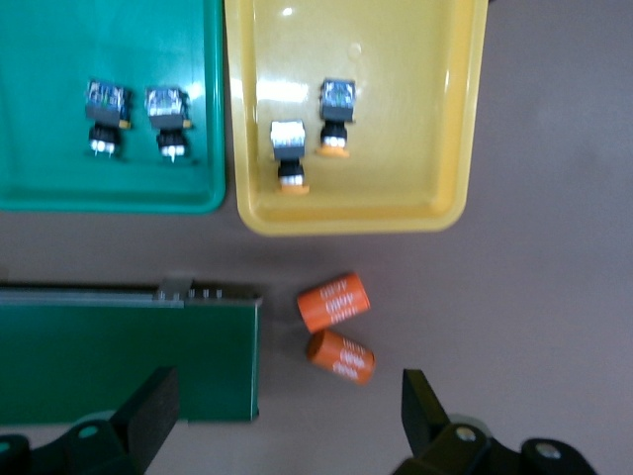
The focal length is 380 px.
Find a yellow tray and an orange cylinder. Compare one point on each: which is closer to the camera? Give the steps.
Yellow tray: pixel (409, 53), depth ≈ 42.1 cm
Orange cylinder: pixel (339, 299), depth ≈ 46.6 cm
Compare the depths: 42.1 < 46.6
Answer: yellow tray
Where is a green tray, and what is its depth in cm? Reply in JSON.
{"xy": [136, 45], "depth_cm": 39.1}
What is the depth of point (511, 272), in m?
0.52
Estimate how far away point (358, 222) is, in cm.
44.7
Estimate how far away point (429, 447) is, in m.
0.10
